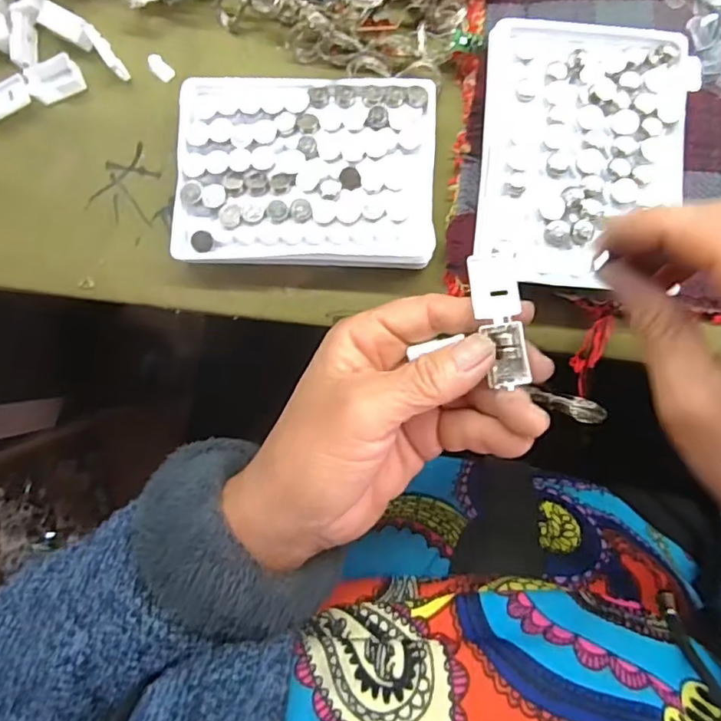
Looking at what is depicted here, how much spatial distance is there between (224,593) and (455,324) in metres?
0.137

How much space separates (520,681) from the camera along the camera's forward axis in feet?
0.778

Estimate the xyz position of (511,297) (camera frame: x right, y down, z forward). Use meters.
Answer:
(0.064, -0.030, 0.230)

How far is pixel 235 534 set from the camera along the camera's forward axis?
239 mm

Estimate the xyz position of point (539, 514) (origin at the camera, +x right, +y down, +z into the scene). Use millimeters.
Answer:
(115, 90, 369)

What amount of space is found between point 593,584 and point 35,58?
17.03 inches

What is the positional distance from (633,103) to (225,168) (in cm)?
20.3

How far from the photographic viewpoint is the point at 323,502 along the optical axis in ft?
0.760

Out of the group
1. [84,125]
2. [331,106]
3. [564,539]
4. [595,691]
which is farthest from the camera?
[564,539]

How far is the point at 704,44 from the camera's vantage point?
25.0cm

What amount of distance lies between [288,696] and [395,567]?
131 mm

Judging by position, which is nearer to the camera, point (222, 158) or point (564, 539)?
point (222, 158)

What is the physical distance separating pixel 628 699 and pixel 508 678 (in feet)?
0.140

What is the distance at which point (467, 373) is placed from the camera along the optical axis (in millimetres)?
223

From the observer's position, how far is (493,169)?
25.2 cm

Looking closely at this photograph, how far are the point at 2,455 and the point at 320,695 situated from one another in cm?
93.5

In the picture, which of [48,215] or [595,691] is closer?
[595,691]

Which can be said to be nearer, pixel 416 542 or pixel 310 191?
pixel 310 191

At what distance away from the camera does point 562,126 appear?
24.6 centimetres

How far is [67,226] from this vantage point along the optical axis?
0.297 metres

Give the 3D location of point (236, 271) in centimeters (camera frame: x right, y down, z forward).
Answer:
(-6.4, -5.1, 29.1)

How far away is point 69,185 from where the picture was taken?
29.6cm

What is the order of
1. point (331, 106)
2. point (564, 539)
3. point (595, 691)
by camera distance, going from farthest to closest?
point (564, 539), point (331, 106), point (595, 691)
